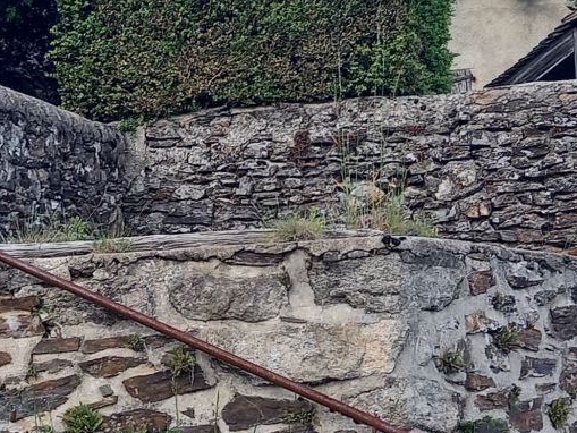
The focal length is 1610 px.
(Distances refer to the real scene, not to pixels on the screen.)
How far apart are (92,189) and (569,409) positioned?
3.33 metres

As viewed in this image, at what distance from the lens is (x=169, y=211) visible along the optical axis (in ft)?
28.6

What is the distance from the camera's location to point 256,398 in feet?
16.4

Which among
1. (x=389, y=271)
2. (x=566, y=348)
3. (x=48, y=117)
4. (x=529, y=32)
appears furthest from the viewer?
(x=529, y=32)

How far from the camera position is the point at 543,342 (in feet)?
18.8

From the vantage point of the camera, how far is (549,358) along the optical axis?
5752 millimetres

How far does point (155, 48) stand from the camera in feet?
29.3

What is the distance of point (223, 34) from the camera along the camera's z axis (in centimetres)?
885

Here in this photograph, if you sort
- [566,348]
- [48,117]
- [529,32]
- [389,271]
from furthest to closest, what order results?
1. [529,32]
2. [48,117]
3. [566,348]
4. [389,271]

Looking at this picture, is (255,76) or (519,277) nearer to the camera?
(519,277)

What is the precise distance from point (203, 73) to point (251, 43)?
305 millimetres

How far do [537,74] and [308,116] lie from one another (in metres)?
3.68

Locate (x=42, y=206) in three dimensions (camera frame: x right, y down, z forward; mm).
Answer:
(-1184, -46, 7707)

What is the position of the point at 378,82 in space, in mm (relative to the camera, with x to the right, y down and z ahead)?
(469, -712, 8630)

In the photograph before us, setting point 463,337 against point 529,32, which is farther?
point 529,32

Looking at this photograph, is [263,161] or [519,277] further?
[263,161]

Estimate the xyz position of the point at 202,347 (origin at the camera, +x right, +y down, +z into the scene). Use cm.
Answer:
(-26, 40, 494)

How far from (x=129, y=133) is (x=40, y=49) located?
1.75 m

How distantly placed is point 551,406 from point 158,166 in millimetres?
3601

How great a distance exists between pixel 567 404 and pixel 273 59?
347 cm

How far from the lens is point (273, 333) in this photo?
4993 millimetres

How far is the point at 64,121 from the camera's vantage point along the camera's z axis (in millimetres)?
8048

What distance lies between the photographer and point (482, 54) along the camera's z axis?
44.0 ft
